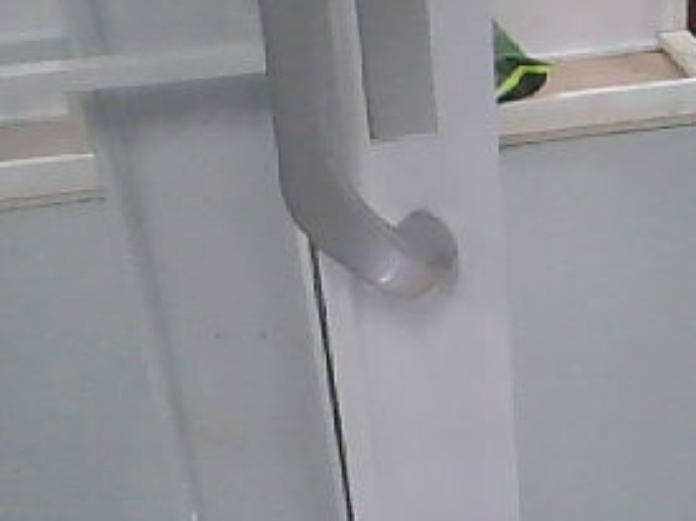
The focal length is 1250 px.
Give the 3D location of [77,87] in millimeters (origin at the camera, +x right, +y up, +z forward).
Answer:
(-98, 63, 479)

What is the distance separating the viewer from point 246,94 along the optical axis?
48.0 centimetres

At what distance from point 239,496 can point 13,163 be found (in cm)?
17.2

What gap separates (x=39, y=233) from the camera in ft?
1.71

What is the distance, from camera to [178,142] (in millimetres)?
487

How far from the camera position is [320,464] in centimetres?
55.4

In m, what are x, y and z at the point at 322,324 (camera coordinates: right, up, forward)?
(-0.010, -0.027, 0.528)

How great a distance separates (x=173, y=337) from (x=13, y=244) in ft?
0.24

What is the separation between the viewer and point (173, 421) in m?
0.54

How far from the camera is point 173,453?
1.801 ft

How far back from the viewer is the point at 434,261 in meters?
0.48

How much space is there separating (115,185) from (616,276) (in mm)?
1740

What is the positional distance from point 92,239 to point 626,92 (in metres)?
2.42

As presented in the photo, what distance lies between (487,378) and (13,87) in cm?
21.8

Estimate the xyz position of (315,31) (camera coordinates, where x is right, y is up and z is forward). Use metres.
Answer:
(-0.010, 0.074, 0.418)

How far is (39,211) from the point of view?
1.689ft

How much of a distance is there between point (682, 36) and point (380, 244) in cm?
289.2

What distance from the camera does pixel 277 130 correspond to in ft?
1.43
